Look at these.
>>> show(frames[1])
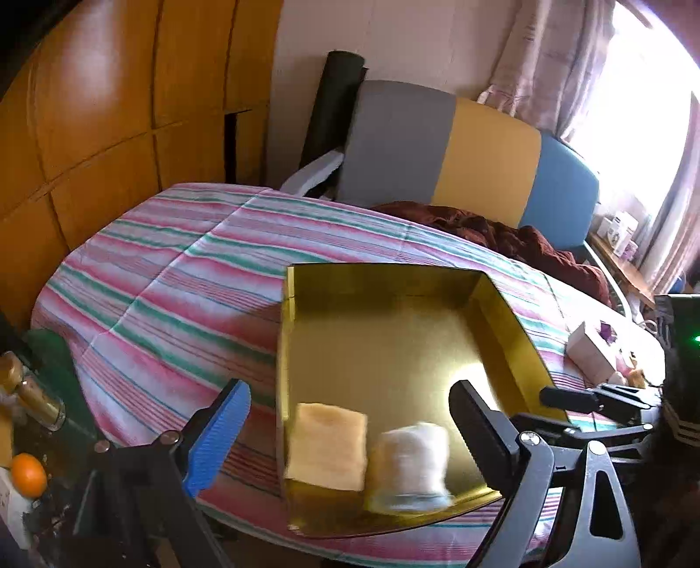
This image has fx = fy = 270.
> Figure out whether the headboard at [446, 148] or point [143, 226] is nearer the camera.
point [143, 226]
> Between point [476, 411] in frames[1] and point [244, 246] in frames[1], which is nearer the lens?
point [476, 411] in frames[1]
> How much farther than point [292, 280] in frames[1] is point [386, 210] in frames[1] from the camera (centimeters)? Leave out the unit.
45.6
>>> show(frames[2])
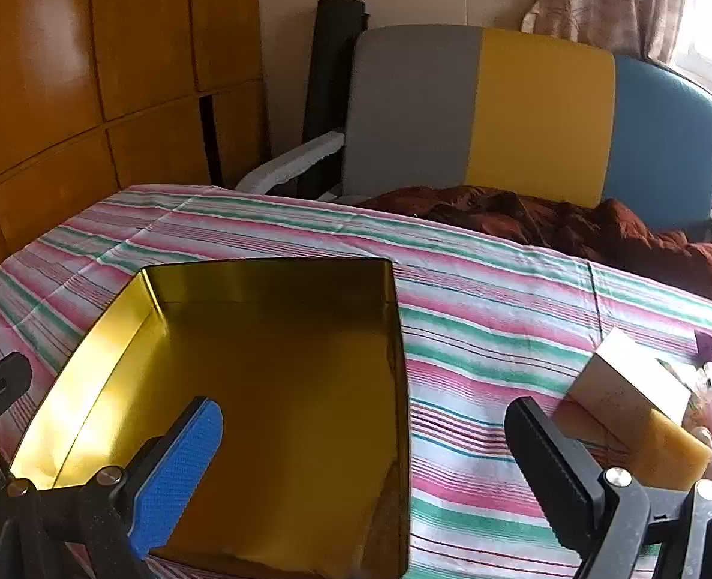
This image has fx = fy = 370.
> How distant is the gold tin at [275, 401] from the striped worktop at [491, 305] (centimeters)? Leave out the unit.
23.5
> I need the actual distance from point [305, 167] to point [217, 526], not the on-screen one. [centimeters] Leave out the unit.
84.1
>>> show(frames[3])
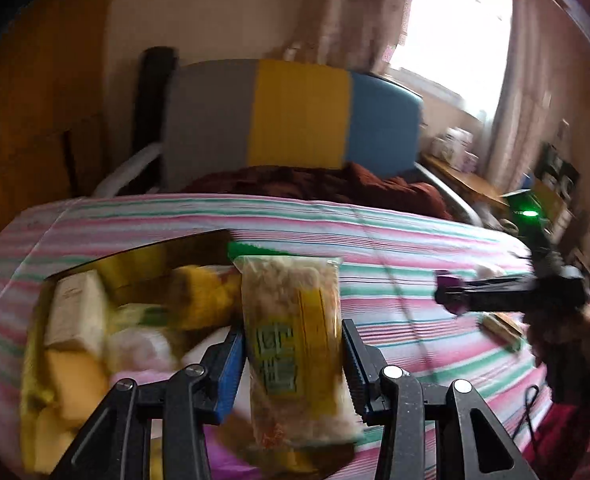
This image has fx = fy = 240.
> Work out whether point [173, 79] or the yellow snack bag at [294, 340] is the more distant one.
point [173, 79]
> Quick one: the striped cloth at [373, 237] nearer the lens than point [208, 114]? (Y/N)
Y
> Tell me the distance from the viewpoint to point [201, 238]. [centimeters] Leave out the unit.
28.1
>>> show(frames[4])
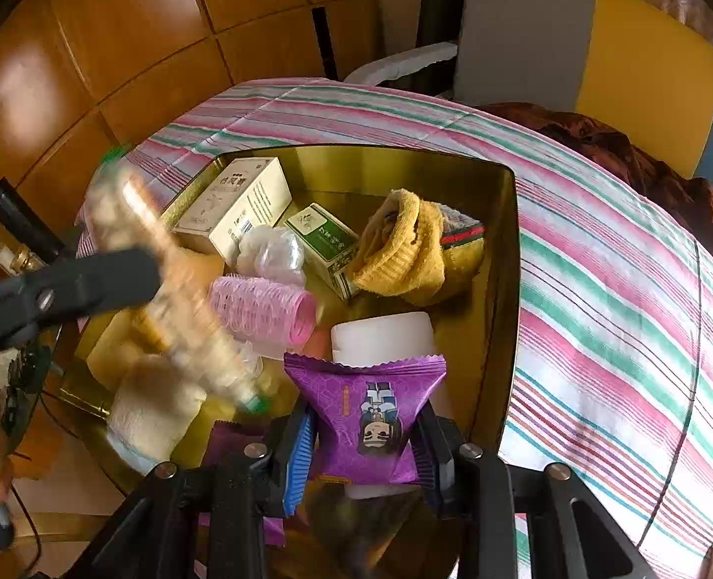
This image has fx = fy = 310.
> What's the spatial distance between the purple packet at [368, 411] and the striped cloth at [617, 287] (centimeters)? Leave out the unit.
22.4
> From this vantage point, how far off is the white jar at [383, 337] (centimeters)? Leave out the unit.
16.4
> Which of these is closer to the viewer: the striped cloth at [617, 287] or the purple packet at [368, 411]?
purple packet
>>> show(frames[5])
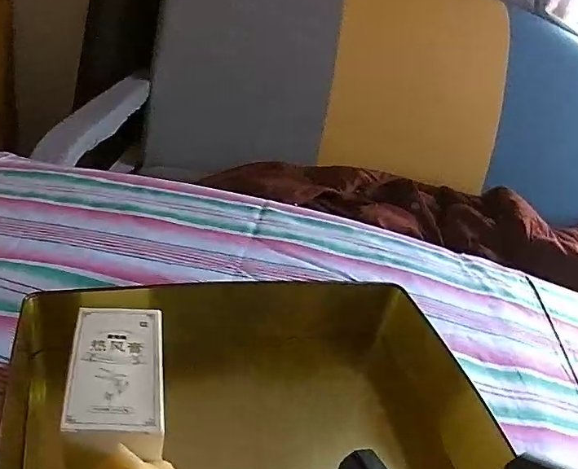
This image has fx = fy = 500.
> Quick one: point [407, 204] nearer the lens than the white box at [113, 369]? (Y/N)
N
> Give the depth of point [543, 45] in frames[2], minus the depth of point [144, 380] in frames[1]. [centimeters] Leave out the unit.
50.6
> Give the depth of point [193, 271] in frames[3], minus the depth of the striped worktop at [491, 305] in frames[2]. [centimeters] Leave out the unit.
-15.0
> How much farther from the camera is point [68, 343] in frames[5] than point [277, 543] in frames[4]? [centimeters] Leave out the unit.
20.5
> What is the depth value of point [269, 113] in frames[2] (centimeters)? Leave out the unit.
140.8
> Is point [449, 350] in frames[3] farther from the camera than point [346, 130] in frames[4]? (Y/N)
N
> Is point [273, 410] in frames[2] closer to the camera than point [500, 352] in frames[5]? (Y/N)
Y
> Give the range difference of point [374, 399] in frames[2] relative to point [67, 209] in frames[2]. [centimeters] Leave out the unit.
-43.9
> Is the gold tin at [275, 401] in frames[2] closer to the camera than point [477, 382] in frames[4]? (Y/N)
N
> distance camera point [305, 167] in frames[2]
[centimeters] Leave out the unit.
89.3
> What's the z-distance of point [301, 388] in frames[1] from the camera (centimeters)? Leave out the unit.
25.2
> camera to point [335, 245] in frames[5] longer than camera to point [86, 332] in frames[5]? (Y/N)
Y
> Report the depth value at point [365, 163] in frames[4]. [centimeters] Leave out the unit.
23.4
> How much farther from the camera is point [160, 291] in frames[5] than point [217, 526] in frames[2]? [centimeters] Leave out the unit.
12.7
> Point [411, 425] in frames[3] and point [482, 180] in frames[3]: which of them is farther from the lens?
point [482, 180] in frames[3]
